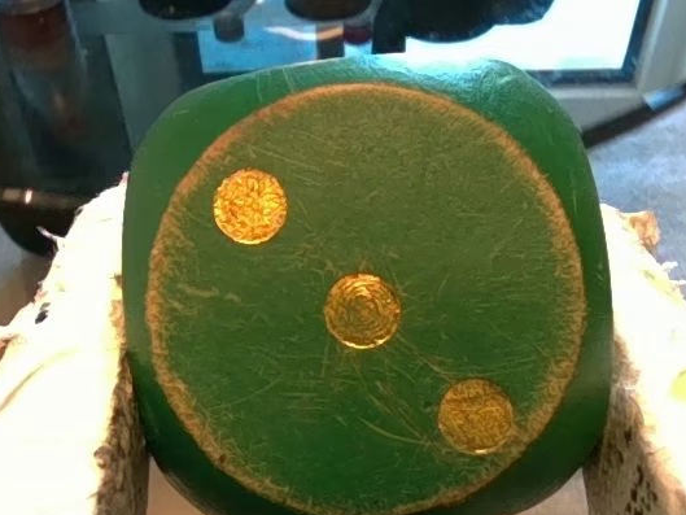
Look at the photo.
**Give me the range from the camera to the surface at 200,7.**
I'd say 584 mm.

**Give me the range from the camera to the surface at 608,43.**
I'd say 546 mm.

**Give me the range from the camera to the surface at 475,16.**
I'd say 572 mm.

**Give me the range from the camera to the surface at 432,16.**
I'd say 572 mm.

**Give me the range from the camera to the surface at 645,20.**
I'd say 565 mm.

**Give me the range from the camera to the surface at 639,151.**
I'd say 1127 mm.

